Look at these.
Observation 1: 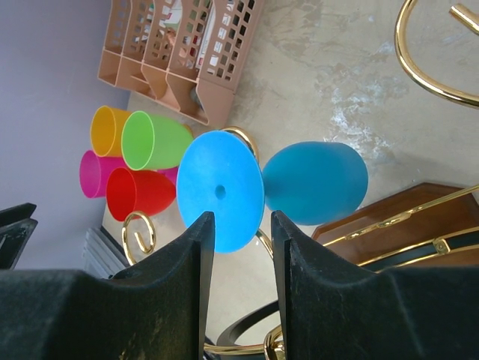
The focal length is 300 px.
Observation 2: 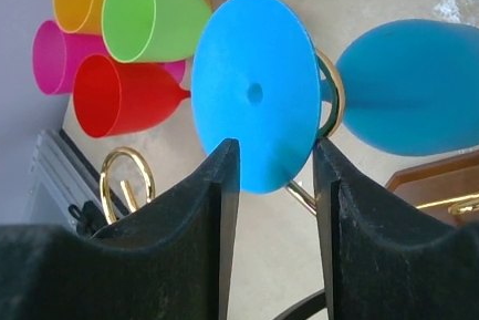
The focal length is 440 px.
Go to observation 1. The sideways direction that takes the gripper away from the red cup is right.
